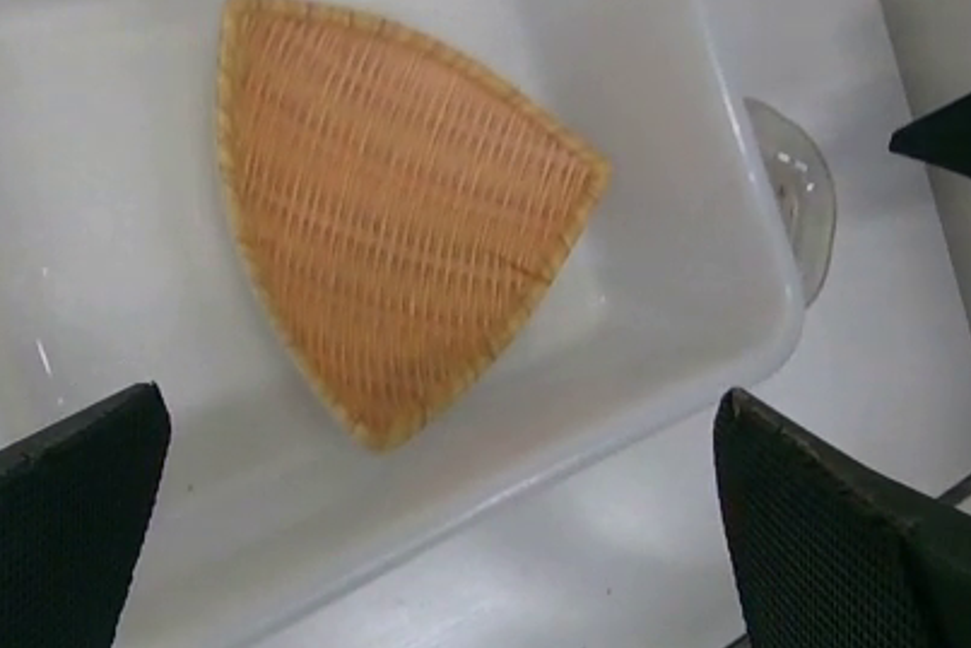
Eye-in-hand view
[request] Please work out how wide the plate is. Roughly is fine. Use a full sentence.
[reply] In reality, the plate is 0.19 m wide.
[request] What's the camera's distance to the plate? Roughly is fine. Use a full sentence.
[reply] Looking through the camera, the plate is about 0.50 m away.
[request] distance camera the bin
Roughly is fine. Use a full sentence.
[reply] The camera's distance to the bin comes out to 0.49 m.
